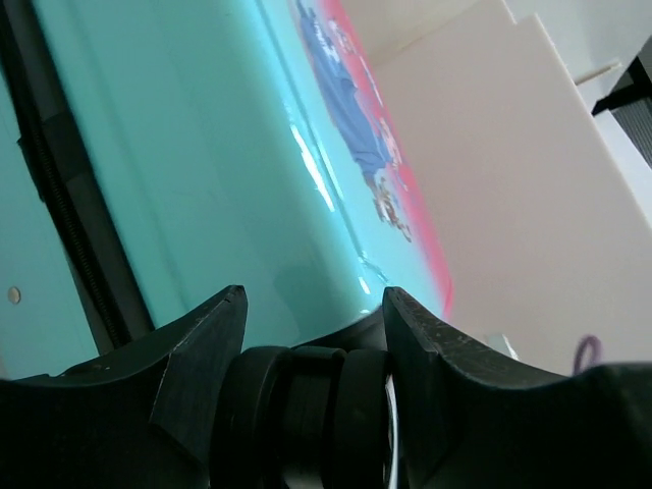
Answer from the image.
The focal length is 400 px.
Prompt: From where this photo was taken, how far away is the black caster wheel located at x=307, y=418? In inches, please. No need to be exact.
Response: 4 in

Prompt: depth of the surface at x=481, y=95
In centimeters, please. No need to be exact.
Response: 74 cm

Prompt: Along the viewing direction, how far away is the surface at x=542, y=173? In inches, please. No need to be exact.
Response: 27 in

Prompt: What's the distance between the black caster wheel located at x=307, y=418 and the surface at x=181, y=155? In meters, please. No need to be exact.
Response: 0.13 m

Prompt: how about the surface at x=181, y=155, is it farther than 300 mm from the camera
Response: no

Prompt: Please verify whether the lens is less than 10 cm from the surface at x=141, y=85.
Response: no

